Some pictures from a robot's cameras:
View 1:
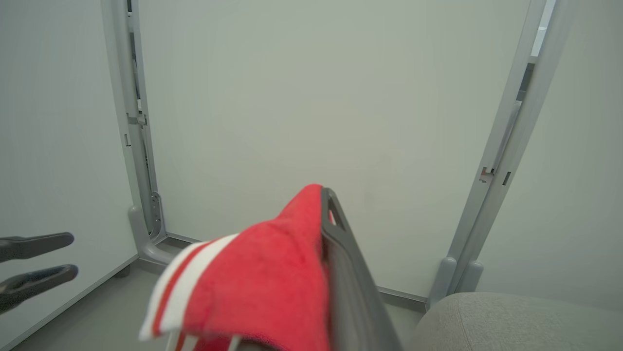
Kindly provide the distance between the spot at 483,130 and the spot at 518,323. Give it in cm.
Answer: 40.5 cm
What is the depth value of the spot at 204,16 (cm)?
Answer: 58.3 cm
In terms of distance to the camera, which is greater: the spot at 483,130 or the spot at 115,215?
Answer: The spot at 115,215
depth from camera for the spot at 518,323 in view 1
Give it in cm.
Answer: 32.8 cm
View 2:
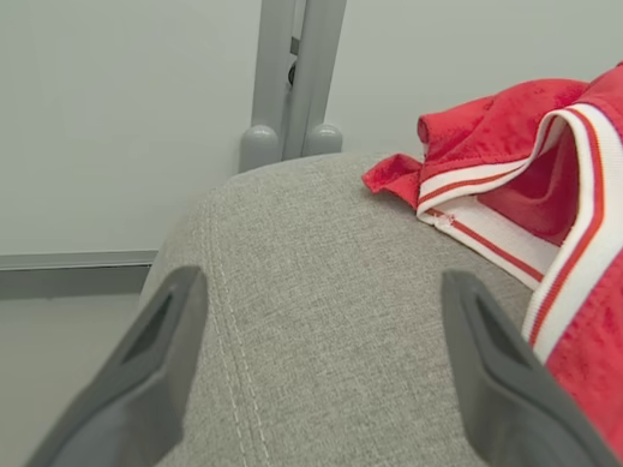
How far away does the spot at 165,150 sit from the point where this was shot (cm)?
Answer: 60.4 cm
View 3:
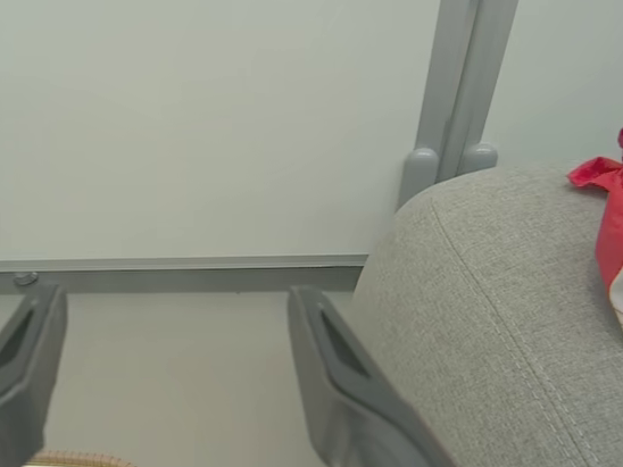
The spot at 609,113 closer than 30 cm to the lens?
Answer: Nope
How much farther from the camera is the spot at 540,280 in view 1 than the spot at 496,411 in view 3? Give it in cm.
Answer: 30.8 cm
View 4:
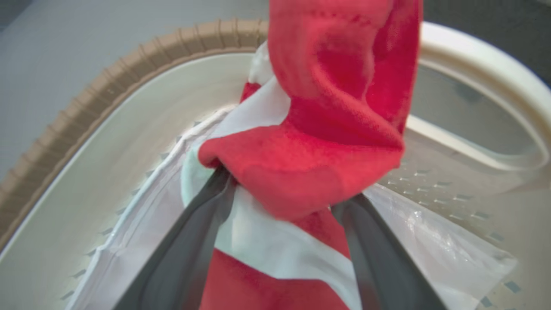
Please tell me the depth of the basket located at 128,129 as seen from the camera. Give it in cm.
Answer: 10.5 cm
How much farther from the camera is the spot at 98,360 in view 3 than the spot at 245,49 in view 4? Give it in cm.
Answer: 61.4 cm
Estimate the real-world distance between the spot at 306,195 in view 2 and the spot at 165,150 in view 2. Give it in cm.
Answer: 34.2 cm
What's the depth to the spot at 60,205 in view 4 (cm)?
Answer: 9.2 cm
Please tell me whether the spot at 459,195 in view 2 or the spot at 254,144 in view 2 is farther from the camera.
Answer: The spot at 254,144 in view 2
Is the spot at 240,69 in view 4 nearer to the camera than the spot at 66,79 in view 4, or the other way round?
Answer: The spot at 240,69 in view 4
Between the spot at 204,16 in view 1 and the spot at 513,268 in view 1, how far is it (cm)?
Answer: 104.8 cm
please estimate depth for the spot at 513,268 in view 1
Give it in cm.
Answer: 62.4 cm
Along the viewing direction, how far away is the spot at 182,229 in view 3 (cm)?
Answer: 76.6 cm
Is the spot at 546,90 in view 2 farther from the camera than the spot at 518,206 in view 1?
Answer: Nope
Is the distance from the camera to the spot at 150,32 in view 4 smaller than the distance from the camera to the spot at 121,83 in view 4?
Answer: Nope
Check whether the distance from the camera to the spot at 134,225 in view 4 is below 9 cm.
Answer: Nope
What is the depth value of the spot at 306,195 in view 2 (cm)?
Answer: 30.1 cm
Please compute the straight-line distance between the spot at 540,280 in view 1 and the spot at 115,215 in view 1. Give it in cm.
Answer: 121.2 cm
